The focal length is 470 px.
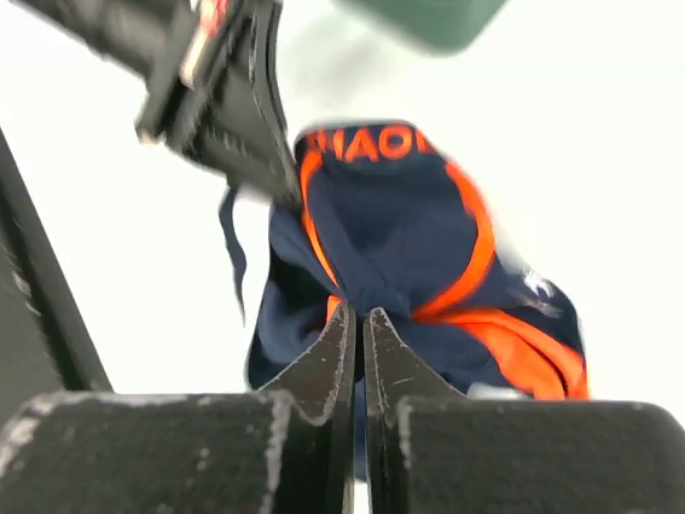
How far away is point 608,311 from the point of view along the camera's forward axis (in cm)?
32.4

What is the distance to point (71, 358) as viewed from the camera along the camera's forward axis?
39.3 centimetres

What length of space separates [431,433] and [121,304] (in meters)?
0.41

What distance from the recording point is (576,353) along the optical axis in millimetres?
288

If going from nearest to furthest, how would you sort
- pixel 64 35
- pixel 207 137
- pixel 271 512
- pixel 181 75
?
pixel 271 512 < pixel 181 75 < pixel 207 137 < pixel 64 35

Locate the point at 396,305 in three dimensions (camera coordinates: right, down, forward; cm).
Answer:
(3.2, 2.8, 27.8)

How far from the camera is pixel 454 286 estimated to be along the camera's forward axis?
28.3 cm

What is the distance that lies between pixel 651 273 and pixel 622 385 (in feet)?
0.27

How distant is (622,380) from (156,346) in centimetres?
34.6

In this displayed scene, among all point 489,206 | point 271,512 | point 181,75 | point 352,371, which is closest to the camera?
point 271,512

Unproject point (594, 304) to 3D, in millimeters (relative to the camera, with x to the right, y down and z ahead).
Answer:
(179, 33, 327)

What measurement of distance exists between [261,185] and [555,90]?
24.4 centimetres

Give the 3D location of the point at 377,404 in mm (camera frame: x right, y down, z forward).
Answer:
(5, 23, 74)

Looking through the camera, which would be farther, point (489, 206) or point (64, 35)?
point (64, 35)

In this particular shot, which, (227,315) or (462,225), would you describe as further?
(227,315)

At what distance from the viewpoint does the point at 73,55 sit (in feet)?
1.51

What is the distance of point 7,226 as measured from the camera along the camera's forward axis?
43.0 cm

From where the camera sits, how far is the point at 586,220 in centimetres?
34.1

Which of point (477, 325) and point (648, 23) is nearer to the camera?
point (477, 325)

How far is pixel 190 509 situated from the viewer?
31 millimetres

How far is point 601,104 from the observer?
0.36 metres

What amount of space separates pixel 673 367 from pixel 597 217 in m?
0.12

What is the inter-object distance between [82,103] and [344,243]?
32.1 cm
